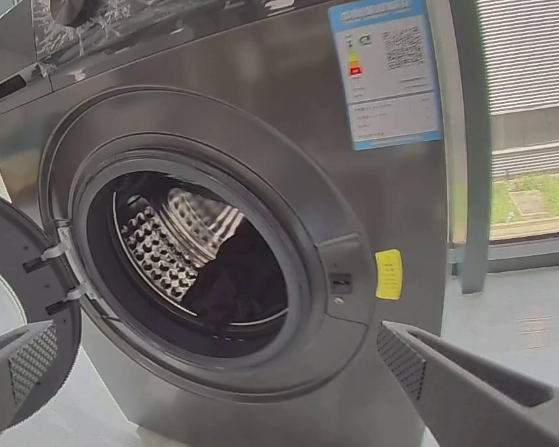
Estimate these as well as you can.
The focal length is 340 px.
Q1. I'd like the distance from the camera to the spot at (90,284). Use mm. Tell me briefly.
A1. From the lens, the spot at (90,284) is about 478mm away.

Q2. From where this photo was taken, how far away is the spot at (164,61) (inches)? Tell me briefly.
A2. The camera is separated from the spot at (164,61) by 10.4in.

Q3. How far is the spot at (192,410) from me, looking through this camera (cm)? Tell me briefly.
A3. From the lens, the spot at (192,410) is about 56.8cm away.

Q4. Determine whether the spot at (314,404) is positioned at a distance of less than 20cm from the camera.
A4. No

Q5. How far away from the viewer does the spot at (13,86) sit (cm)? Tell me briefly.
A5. From the viewpoint of this photo, the spot at (13,86) is 32.1cm away.

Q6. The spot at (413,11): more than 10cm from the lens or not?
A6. Yes

